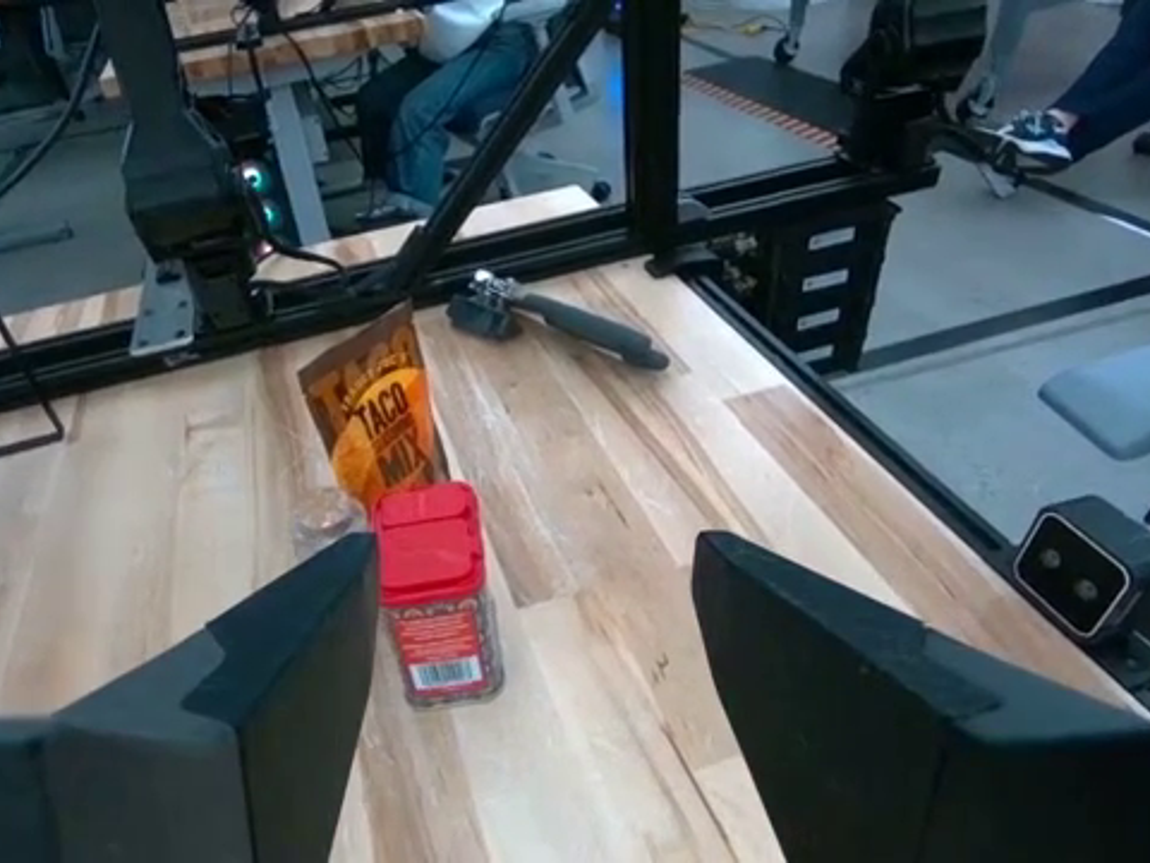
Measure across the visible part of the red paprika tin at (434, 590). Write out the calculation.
True size ≈ 9.8 cm
Edge pixels: (419, 489), (452, 702)
Apparent size = √((452 − 419)² + (702 − 489)²) = 216 px
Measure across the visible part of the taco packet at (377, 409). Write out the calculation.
True size ≈ 5.8 cm
Edge pixels: (320, 433), (427, 390)
Apparent size = √((427 − 320)² + (433 − 390)²) = 115 px
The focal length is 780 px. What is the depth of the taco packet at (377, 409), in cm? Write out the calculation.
Depth = focal length × true size / apparent size = 780 × 5.8 / 115 = 39.3 cm
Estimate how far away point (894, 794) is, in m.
0.065
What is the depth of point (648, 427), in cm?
49.6
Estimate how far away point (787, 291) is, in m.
0.727
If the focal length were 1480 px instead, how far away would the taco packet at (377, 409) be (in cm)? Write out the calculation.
Depth = focal length × true size / apparent size = 1480 × 5.8 / 115 = 74.6 cm
